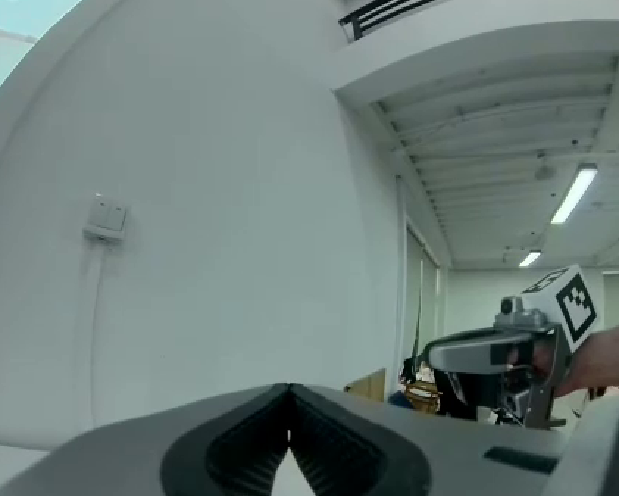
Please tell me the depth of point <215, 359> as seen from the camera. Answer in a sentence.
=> Point <215, 359> sits about 0.51 m away.
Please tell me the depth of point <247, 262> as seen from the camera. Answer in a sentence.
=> Point <247, 262> sits about 0.64 m away.
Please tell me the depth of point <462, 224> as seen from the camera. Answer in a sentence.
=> Point <462, 224> sits about 3.16 m away.
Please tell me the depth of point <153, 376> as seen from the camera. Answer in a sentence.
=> Point <153, 376> sits about 0.38 m away.
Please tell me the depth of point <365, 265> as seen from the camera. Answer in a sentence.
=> Point <365, 265> sits about 1.25 m away.
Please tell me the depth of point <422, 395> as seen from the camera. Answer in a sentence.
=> Point <422, 395> sits about 1.49 m away.
